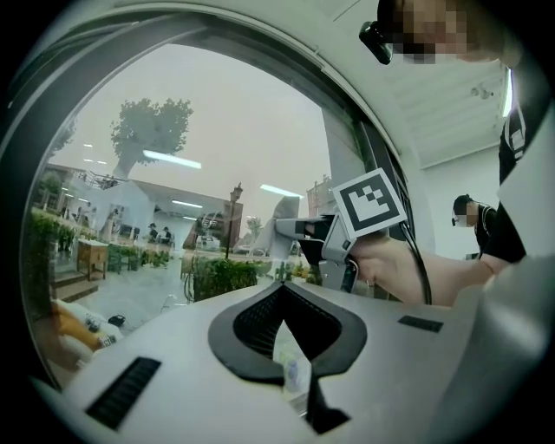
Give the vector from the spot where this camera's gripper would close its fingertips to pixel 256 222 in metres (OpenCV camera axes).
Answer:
(-0.106, -0.041, 0.448)

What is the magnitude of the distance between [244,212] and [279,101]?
2.488 feet

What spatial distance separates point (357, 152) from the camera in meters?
1.07

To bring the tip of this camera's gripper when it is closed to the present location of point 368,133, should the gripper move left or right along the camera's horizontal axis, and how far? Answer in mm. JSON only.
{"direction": "right", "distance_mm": 856}

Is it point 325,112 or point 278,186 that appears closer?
point 278,186

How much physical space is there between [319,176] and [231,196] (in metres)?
0.55

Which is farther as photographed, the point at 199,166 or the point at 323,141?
the point at 323,141

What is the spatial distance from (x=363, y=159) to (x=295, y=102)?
771mm

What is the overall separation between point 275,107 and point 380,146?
3.076 feet

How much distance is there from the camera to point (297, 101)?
0.76 metres

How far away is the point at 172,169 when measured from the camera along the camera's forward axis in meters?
0.38

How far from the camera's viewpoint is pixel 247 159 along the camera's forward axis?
0.56 meters

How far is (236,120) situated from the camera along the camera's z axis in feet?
1.77

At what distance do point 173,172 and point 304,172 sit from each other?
0.64m

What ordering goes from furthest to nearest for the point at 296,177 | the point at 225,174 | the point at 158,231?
the point at 296,177 → the point at 225,174 → the point at 158,231

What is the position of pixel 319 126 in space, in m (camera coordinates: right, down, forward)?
(0.314, -0.722, 0.862)

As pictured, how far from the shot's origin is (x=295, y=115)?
2.429 ft

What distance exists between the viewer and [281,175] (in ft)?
2.11

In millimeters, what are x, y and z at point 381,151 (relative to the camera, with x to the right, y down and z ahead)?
(881, -584, 873)

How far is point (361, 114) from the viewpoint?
1023 millimetres

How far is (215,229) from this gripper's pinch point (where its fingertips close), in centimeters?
43.8

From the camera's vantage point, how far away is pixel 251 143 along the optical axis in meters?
0.58

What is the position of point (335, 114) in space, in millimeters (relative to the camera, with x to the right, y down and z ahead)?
(543, -1012, 1008)

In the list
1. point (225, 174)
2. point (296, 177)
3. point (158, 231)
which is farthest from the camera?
point (296, 177)

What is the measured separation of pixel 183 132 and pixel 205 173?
20.7 cm

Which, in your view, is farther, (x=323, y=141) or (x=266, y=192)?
(x=323, y=141)
